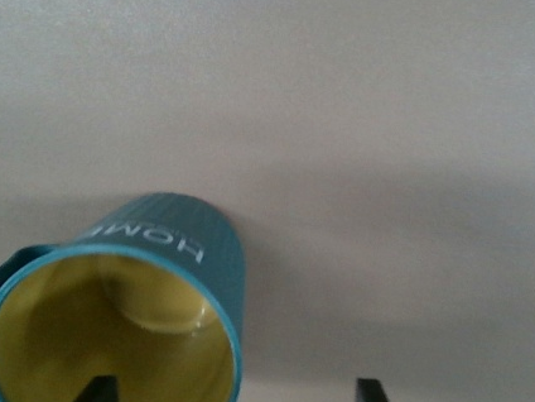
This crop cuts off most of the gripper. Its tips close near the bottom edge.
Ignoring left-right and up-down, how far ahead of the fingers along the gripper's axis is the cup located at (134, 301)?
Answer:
8.9 centimetres
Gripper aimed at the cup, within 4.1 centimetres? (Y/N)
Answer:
N
